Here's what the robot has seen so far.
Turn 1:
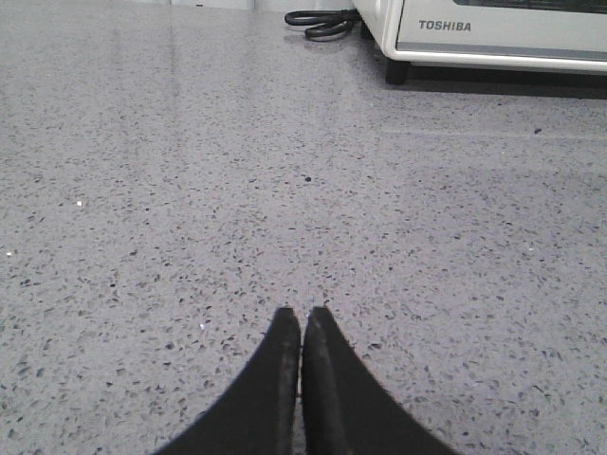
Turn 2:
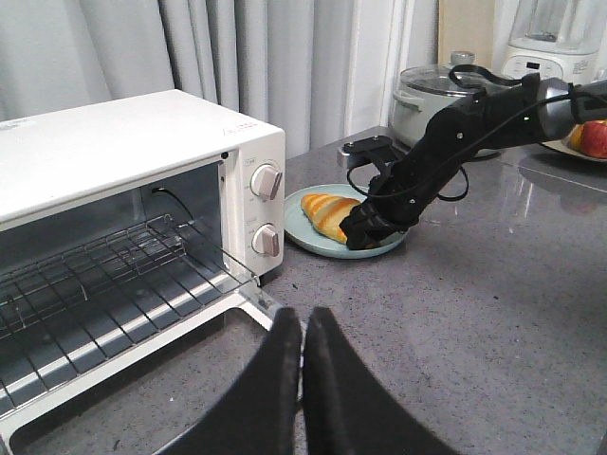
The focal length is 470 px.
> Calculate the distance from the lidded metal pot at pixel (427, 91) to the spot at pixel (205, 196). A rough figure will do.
around 559 mm
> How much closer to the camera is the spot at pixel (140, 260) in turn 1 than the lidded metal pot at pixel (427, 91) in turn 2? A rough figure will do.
703 mm
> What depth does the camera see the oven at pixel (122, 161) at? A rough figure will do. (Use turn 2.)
around 397 mm
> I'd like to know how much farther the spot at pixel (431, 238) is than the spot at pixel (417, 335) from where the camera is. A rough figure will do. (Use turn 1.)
around 49 mm
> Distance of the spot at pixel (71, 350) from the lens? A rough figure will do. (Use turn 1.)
around 161 mm
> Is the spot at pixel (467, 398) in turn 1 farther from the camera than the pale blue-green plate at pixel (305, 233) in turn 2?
nope
